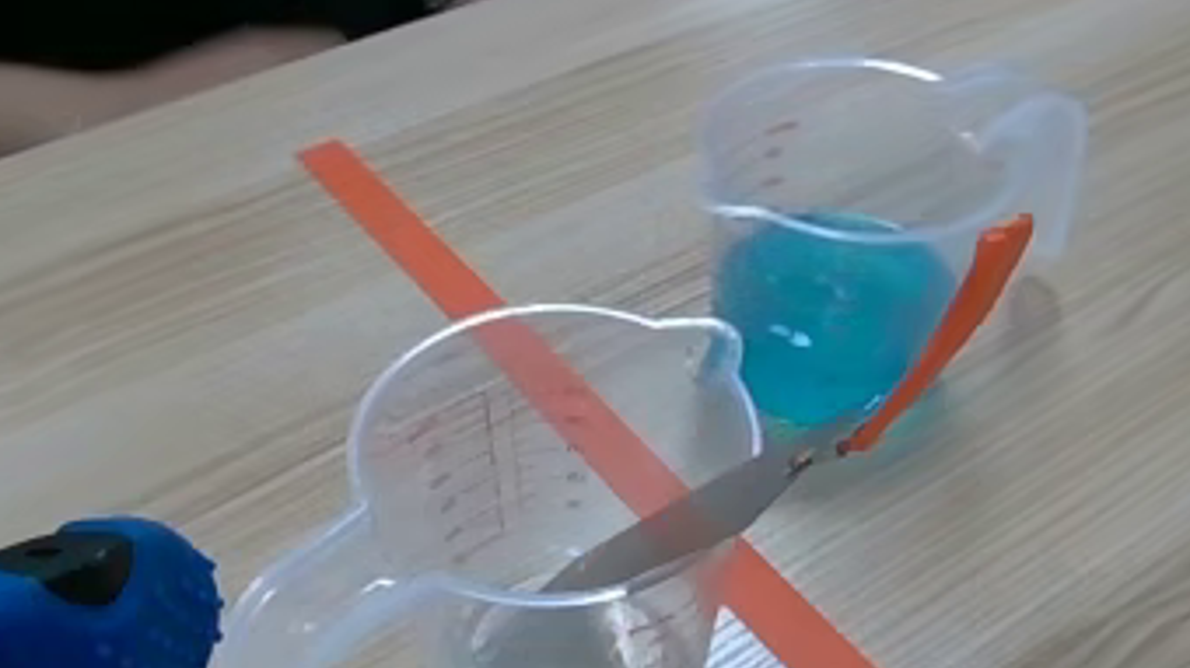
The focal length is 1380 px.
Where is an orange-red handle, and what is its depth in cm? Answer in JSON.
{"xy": [1002, 246], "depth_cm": 40.0}
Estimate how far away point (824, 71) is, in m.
0.43
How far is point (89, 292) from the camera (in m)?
0.47
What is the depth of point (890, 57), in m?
0.58
